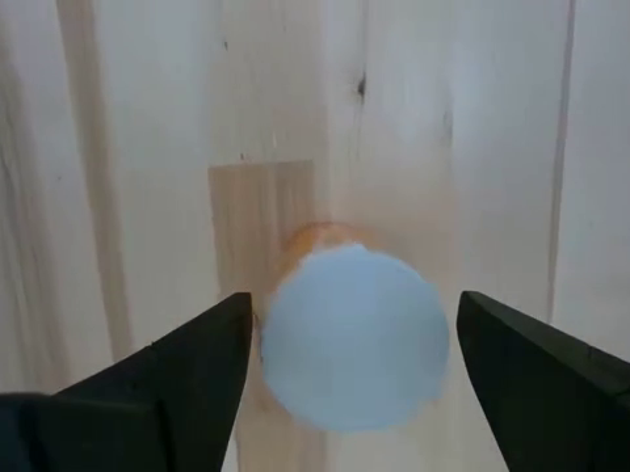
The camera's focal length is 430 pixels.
**Please estimate how far the surface at (502, 286) lies from the surface at (37, 185). (in inches) Round it. Reply in plain English.**
The direct distance between the surface at (502, 286) and the surface at (37, 185) works out to 7 inches.

**Estimate the camera's range to the surface at (437, 180). (in inches) Round it. Reply in plain English.**
Along the camera's viewing axis, the surface at (437, 180) is 6 inches out.

**Depth of the surface at (502, 286) from the viewer? (in inches) Round it. Reply in plain English.**
The distance between the lens and the surface at (502, 286) is 7 inches.

**Report the depth value at the surface at (446, 119). (in inches) Round it. Reply in plain English.**
The surface at (446, 119) sits 6 inches from the camera.

**the depth at the surface at (343, 154)? (in inches) Round it. Reply in plain English.**
The distance from the camera to the surface at (343, 154) is 6 inches.

